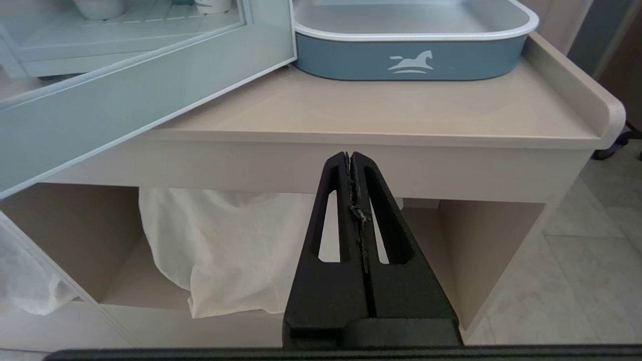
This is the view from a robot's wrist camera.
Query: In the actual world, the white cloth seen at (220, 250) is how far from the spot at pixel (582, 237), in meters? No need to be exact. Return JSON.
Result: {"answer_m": 1.40}
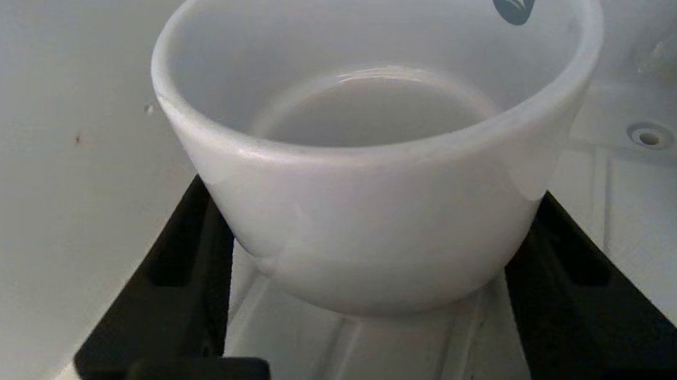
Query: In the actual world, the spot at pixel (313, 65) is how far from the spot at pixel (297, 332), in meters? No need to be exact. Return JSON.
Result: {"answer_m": 0.08}
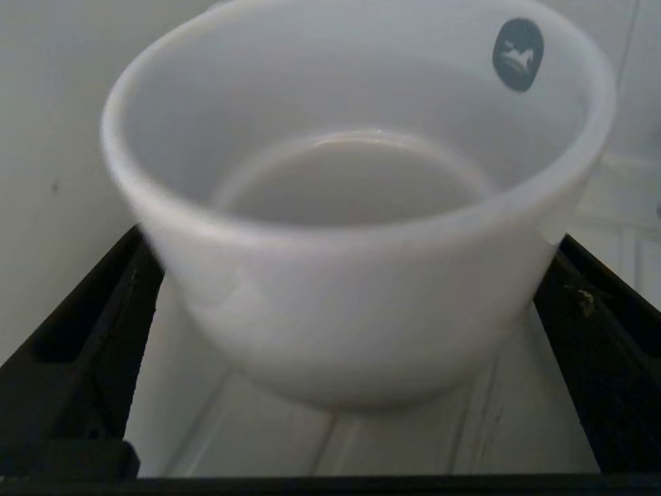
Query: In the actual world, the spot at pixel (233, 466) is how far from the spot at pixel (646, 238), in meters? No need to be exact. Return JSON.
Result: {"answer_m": 0.14}
